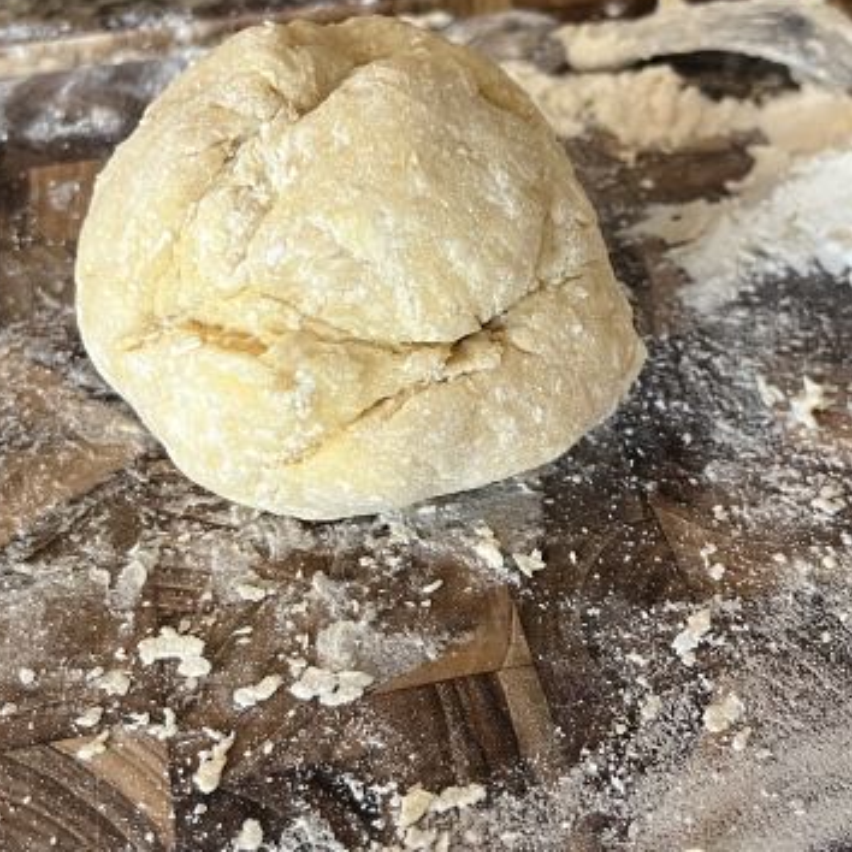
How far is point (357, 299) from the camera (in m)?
0.24
